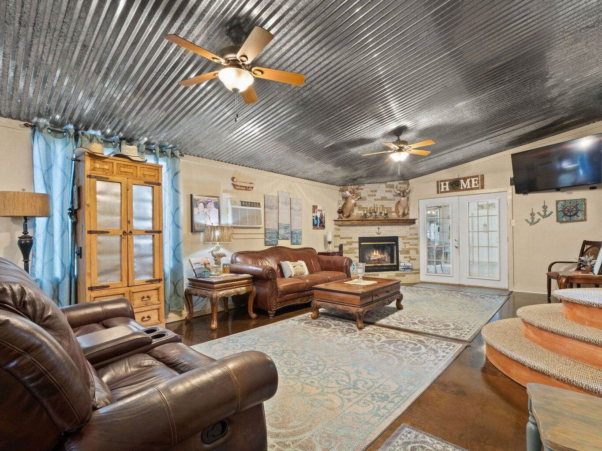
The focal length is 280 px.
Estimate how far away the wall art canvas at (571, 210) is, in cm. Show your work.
Endpoints: (556, 211), (586, 211)
True span ≈ 54.2 cm
Span in pixels = 586 - 556 = 30 px
Depth = focal length × true span / span in pixels = 280 × 54.2 / 30 = 505.9 cm
